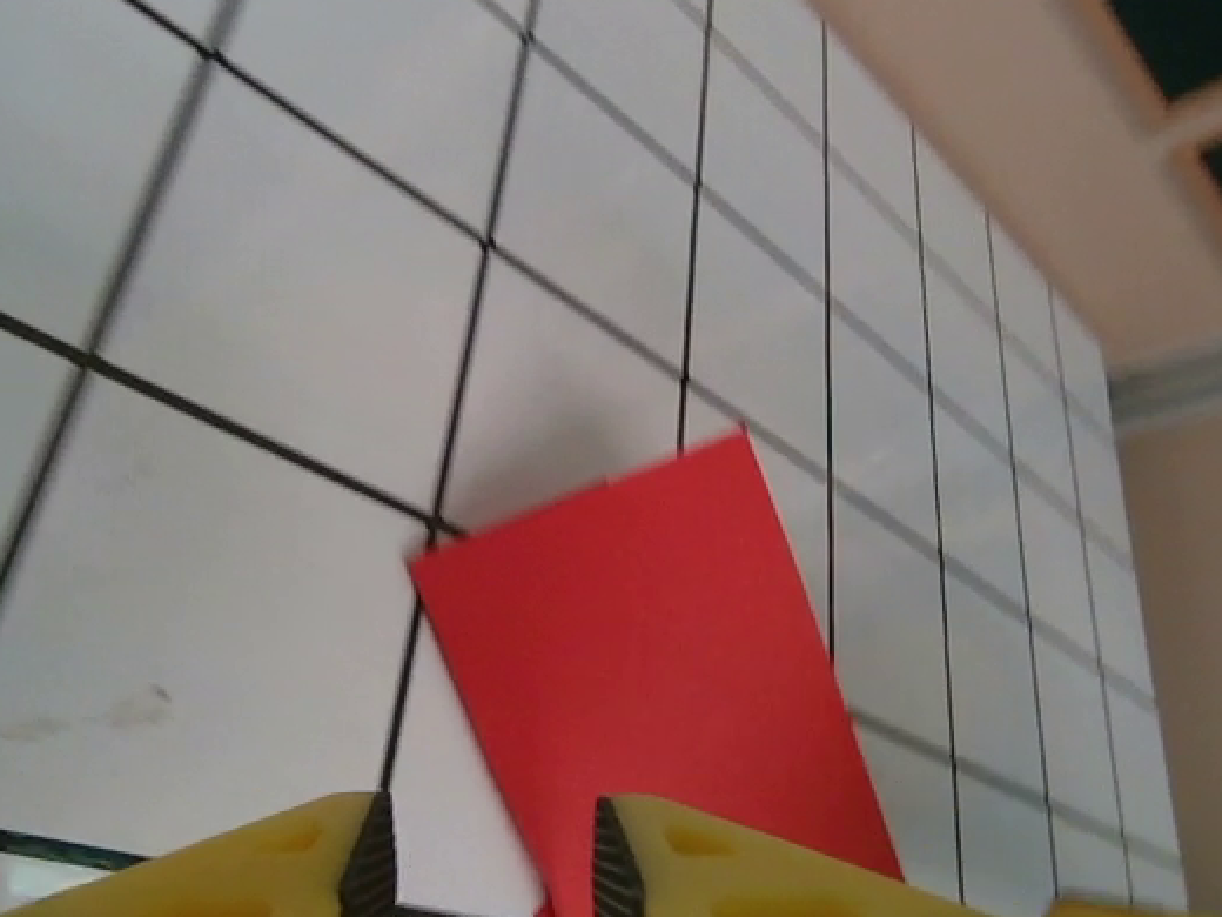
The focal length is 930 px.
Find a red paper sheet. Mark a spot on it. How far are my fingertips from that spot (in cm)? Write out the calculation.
Where the fingertips would meet: at (496, 835), depth ≈ 9.4 cm
Red paper sheet: at (635, 650), depth ≈ 25.0 cm
Ahead = object depth − fingertip depth = 25.0 − 9.4 = 15.6 cm
Right of the fingertips ≈ 4.0 cm
Down from the fingertips ≈ 0.7 cm
Distance = √(ahead² + right² + down²) = √(15.6² + 4.0² + 0.7²) = 16.1 cm
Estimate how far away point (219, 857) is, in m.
0.076
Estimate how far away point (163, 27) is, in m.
0.243
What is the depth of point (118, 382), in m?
0.212
